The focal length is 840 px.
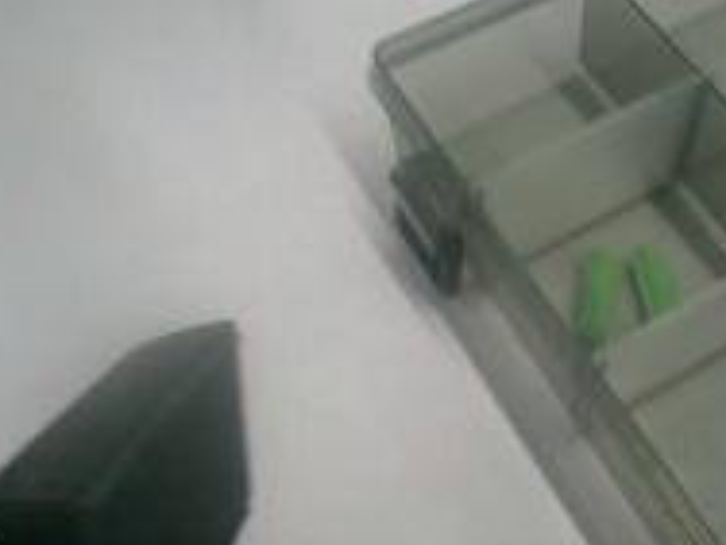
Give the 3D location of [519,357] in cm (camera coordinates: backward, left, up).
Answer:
(-20.6, -3.9, -2.1)

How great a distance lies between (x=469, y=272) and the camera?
8.60 inches

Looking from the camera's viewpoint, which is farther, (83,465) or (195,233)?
(195,233)

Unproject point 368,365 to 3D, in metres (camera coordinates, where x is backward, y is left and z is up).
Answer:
(-0.212, -0.002, -0.023)

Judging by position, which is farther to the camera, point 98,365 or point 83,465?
point 98,365

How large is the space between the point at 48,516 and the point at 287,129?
0.198 m

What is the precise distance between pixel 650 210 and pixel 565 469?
7.6 centimetres

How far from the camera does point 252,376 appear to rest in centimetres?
21.6

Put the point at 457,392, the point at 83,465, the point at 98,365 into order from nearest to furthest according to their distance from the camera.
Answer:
the point at 83,465 → the point at 457,392 → the point at 98,365

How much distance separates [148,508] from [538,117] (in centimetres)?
19.1

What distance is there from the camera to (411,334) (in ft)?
0.702

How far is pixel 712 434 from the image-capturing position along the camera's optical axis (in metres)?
0.186

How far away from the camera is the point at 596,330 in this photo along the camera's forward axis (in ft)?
0.669

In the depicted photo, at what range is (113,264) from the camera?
0.788 feet

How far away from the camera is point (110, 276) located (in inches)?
9.39

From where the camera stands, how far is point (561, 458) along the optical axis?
19.1 centimetres

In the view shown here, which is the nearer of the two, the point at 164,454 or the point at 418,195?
the point at 164,454

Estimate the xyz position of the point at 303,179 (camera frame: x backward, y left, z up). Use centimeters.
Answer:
(-24.4, 1.6, 2.6)

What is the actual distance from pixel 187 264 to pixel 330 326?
45mm

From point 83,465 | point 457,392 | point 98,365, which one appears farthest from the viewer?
point 98,365

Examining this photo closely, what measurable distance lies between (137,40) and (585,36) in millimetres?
140

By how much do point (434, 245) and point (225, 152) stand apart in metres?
0.084

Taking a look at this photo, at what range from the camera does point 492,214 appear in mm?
194
